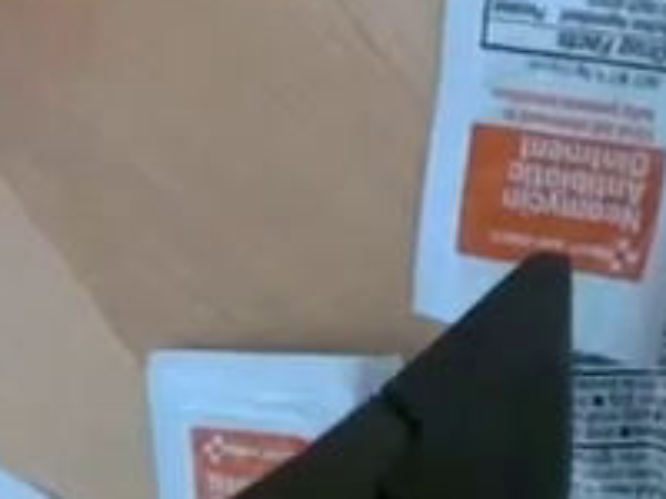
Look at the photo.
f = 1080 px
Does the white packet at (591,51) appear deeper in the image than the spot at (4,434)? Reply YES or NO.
NO
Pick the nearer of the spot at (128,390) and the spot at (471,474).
spot at (471,474)
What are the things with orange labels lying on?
They are lying on a plain brown surface.
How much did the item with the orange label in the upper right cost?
I can't tell its price from the photo.
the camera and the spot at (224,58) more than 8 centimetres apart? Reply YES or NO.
YES
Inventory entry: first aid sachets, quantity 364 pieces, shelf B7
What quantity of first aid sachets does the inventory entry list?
364 pieces
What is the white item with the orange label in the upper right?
It is a packet of neomycin antibiotic ointment.
